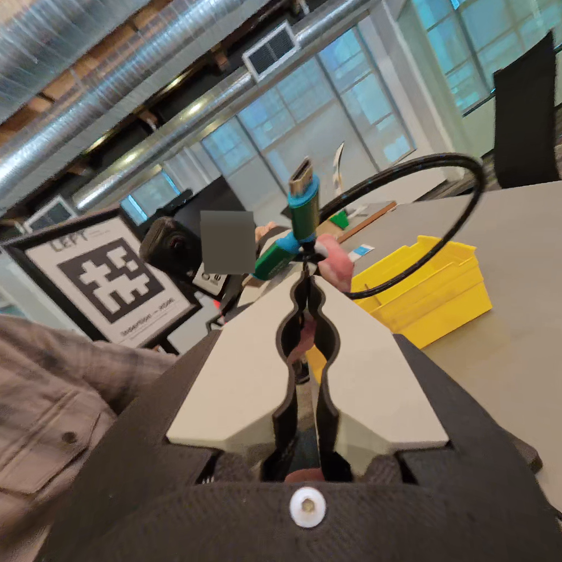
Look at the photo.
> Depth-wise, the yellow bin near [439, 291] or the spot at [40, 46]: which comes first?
The yellow bin near [439, 291].
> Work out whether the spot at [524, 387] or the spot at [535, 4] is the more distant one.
The spot at [535, 4].
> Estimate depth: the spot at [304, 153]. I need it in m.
5.08 m.
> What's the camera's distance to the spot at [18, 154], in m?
3.10 m.
